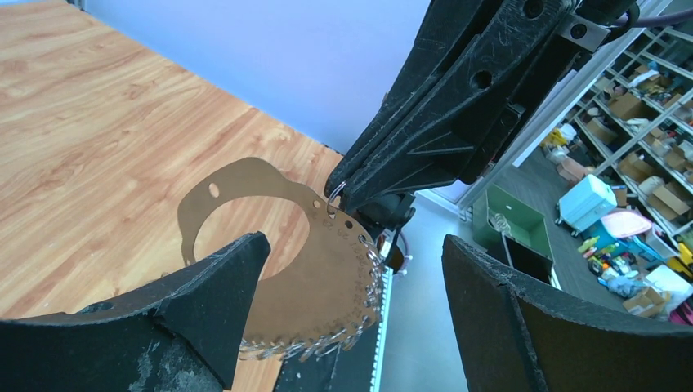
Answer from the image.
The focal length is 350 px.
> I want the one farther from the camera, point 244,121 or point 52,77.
Point 244,121.
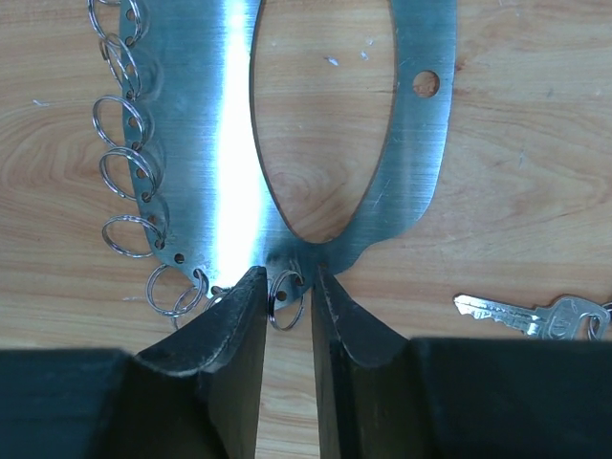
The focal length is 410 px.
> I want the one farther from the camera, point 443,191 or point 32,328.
Point 32,328.
